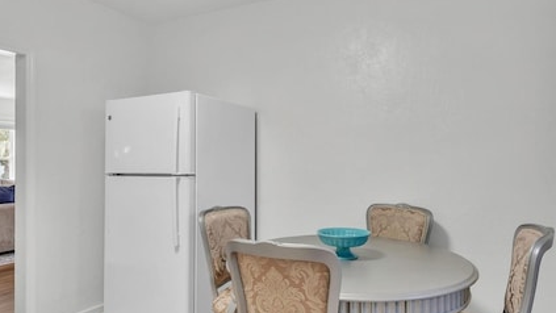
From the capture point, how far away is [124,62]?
3.61 meters

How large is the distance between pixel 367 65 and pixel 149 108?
5.01 feet

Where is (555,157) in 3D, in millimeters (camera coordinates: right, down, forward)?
(1582, 4, 2283)

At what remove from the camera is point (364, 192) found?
2.81m

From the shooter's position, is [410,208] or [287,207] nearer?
[410,208]

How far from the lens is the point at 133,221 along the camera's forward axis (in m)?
2.80

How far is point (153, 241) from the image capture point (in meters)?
2.72

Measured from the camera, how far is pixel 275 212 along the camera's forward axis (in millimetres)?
3163

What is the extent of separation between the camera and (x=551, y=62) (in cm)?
229

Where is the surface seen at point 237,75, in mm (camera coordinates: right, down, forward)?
(-339, -671, 3358)

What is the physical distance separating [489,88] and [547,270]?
1.11m

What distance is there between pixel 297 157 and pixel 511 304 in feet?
5.70

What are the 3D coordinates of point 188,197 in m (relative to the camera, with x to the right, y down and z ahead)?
(-0.58, 0.27, 2.60)

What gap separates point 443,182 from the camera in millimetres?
2566

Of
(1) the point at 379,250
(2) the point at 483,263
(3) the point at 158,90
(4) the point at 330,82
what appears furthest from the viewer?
(3) the point at 158,90

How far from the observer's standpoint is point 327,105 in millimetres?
2960

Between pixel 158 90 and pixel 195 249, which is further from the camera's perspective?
pixel 158 90

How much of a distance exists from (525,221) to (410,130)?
85 centimetres

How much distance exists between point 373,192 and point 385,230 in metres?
0.30

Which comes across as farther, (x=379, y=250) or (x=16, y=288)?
(x=16, y=288)

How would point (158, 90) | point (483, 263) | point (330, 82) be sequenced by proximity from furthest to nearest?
point (158, 90), point (330, 82), point (483, 263)

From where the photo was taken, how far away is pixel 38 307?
113 inches

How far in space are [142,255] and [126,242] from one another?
0.56ft
